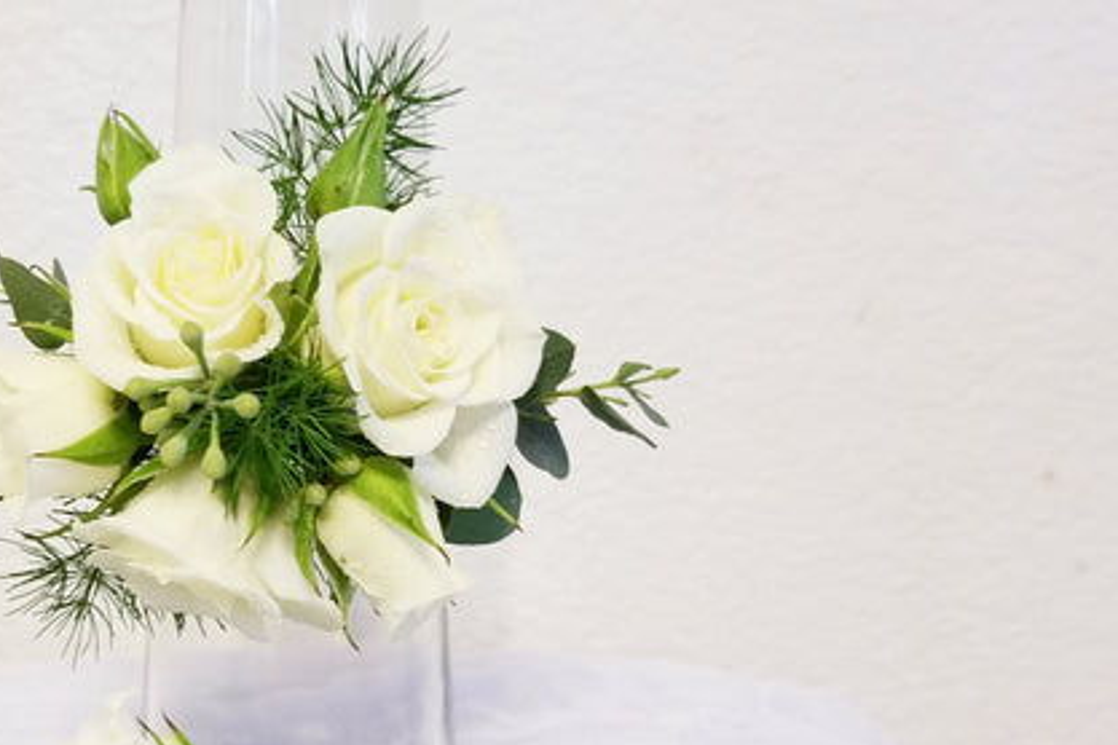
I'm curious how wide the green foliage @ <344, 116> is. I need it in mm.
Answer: Around 28 mm, I'd say.
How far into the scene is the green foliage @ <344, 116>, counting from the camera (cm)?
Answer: Roughly 39.9 cm from the viewpoint.
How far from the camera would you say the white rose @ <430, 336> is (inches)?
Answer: The white rose @ <430, 336> sits about 14.0 in away.
